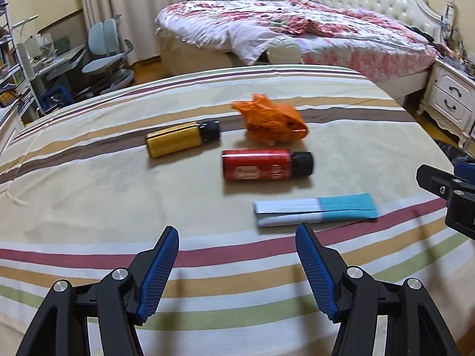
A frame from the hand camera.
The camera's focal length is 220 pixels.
> After turning the printed photo 360 degrees, which side of the red bottle at 266,164 is the yellow bottle at 181,138 on, left or right? Format: JSON
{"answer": "left"}
> Counting pixel rows from the top of the image, which of the yellow bottle at 181,138 or the flat white-and-teal packet at 316,211 has the lower row index? Format: JSON
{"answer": "the yellow bottle"}
